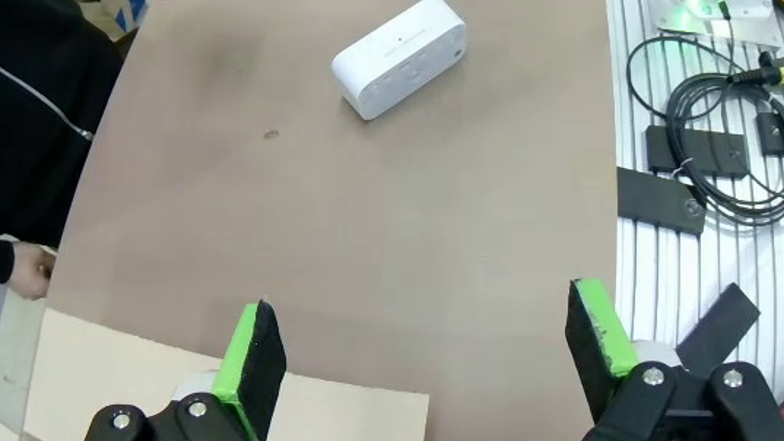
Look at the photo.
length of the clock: 137 mm.
